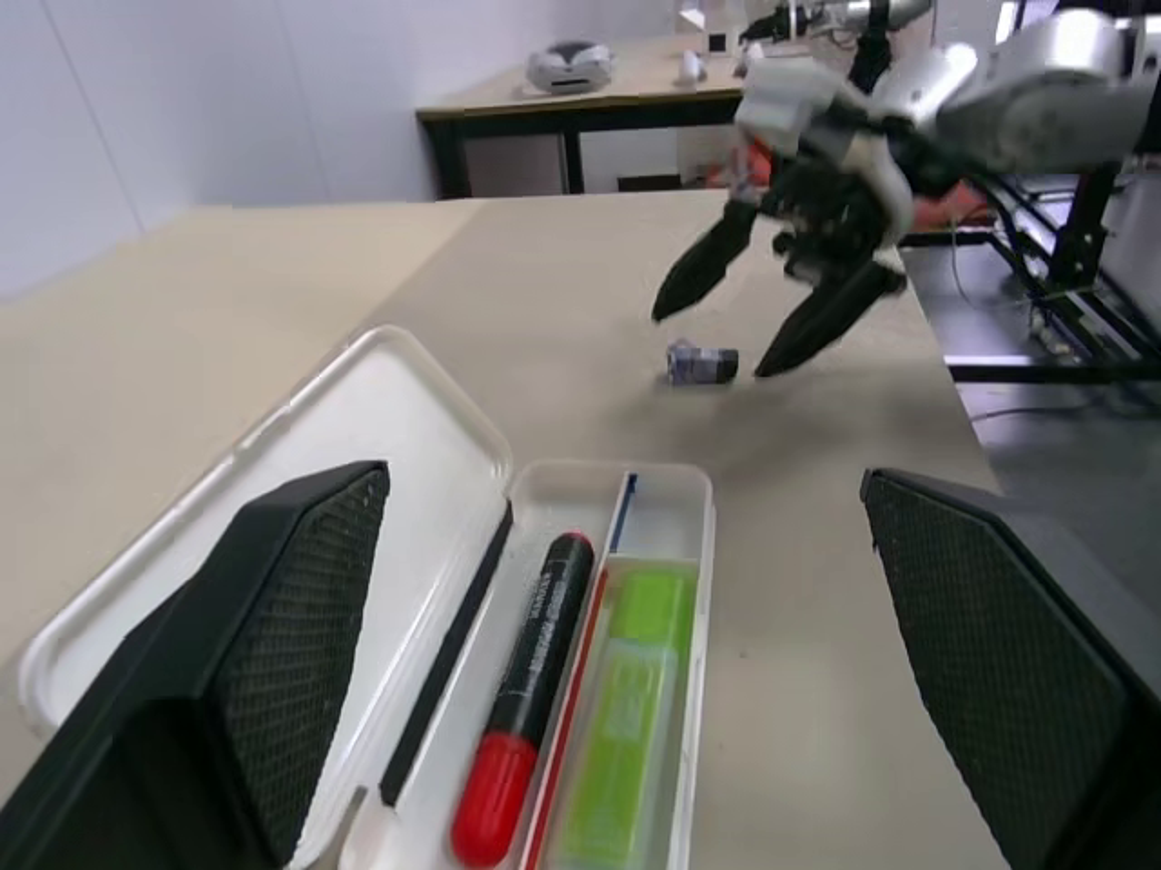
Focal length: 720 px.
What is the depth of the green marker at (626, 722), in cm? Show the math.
Physical span: about 2.3 cm
Edge pixels: (593, 715), (666, 731)
Span in pixels = sqrt((666 - 593)^2 + (731 - 715)^2) = 75 px
Depth = focal length * physical span / span in pixels = 720 * 2.3 / 75 = 22.1 cm
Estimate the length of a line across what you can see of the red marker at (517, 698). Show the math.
Physical span: about 1.8 cm
Edge pixels: (499, 692), (551, 709)
Span in pixels = sqrt((551 - 499)^2 + (709 - 692)^2) = 55 px
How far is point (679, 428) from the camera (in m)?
0.37
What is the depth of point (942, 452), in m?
0.33
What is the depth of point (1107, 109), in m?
0.31
